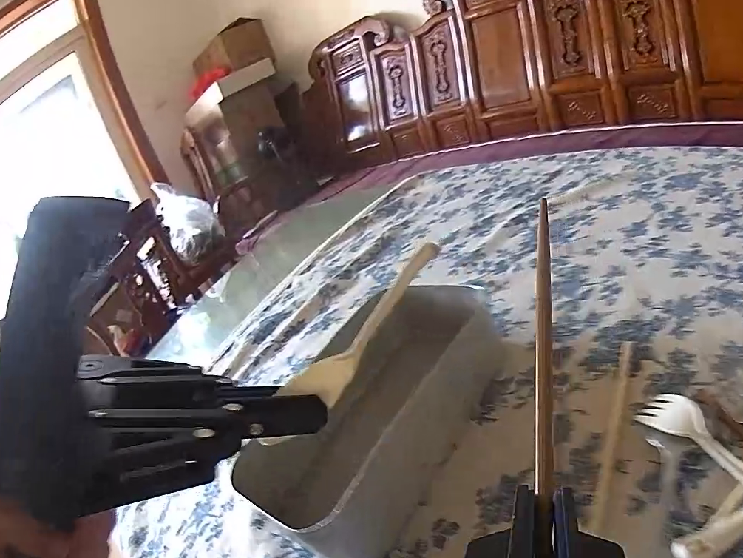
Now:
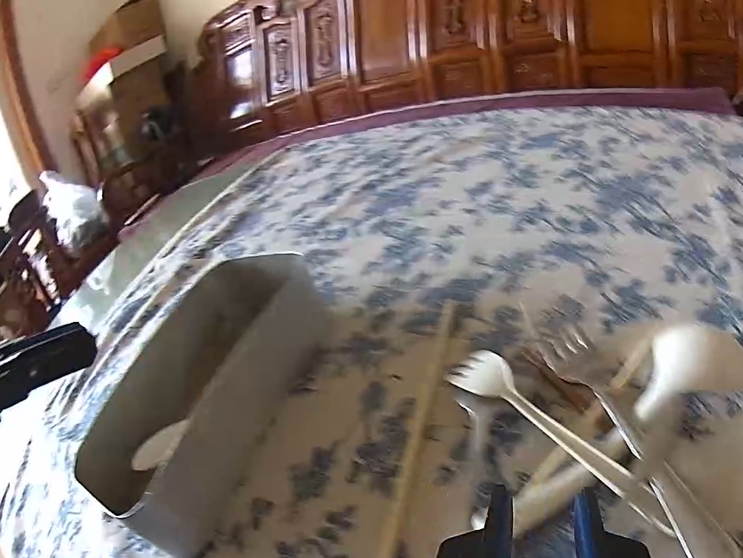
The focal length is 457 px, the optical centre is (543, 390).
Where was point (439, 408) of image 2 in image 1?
[626, 443]
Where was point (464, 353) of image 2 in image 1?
[646, 393]
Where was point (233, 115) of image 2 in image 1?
[350, 137]
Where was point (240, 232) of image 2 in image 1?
[386, 256]
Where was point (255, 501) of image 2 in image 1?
[438, 521]
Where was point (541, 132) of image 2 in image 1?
[681, 172]
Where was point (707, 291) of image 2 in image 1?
out of view
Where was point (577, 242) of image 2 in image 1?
[735, 289]
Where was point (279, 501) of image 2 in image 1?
[465, 522]
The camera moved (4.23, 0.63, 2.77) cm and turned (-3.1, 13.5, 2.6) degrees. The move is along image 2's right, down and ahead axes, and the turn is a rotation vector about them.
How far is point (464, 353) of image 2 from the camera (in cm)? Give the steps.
In image 1: (646, 393)
Lens distortion: small
Without the rotation = (646, 393) rotated by (3.1, -13.5, -2.6) degrees = (536, 366)
Disparity in x = 536 - 464 = 72 px
Pixels from centre = 536 - 543 = -7 px
Depth = (focal length * move right - pixels from centre * move ahead) / disparity = (457 * 4.23 - (-7) * 2.77) / 72 = (1933.11 - (-19.39)) / 72 = 1952.5 / 72 = 27.1 cm
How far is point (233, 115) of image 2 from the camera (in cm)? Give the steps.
In image 1: (350, 137)
Lens distortion: too large to triangulate
Depth by eye: about 126.4 cm
